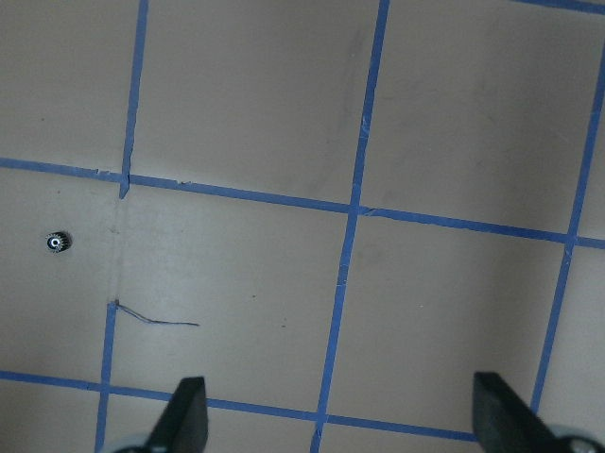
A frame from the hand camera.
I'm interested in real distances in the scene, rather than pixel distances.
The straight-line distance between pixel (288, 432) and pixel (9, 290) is 13.8 inches.
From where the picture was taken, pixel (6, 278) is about 19.0 inches away.
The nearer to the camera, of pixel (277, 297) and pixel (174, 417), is pixel (174, 417).
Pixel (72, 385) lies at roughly 19.5 inches from the camera.
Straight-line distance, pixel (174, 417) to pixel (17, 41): 19.3 inches.
